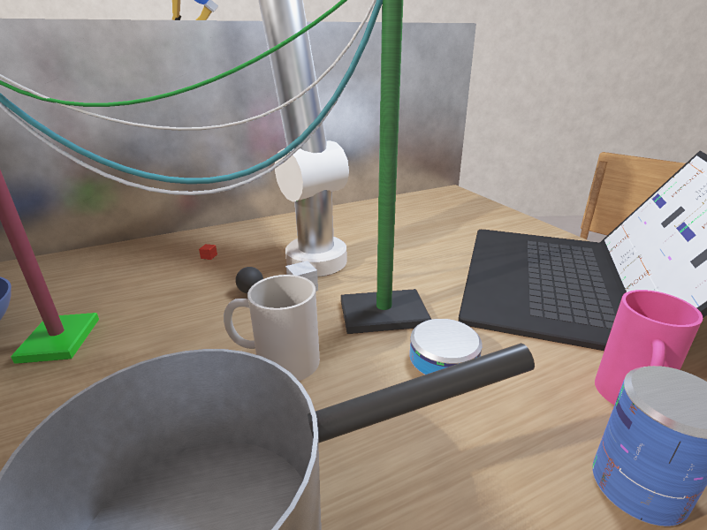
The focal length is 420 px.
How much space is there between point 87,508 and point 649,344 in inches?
20.60

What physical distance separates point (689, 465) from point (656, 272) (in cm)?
36.4

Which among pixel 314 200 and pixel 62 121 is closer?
pixel 314 200

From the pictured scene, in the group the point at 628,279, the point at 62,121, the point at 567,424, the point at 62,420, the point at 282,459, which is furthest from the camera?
the point at 62,121

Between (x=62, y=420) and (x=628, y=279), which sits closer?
(x=62, y=420)

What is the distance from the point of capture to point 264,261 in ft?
2.53

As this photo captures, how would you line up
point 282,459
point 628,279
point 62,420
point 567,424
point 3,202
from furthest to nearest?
point 628,279, point 3,202, point 567,424, point 282,459, point 62,420

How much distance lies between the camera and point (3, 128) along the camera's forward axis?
0.70 m

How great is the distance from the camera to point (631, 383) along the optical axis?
336 mm

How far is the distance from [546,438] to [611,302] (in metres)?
0.29

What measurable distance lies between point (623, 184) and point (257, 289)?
5.174 feet

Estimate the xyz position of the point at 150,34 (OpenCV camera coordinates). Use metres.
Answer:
(-0.353, -0.402, 0.738)

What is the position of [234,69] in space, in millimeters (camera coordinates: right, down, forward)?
(-125, -206, 446)

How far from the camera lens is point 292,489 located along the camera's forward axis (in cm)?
37.3

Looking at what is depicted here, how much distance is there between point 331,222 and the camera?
28.25 inches

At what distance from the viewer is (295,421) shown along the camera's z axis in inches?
14.03

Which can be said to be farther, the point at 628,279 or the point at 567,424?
the point at 628,279

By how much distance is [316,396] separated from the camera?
477 millimetres

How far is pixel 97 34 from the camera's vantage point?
0.71 m

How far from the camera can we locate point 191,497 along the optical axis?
1.204 ft

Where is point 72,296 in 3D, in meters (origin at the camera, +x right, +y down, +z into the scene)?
(-0.444, 0.050, 0.672)

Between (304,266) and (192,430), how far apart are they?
12.65 inches

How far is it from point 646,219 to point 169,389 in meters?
0.75
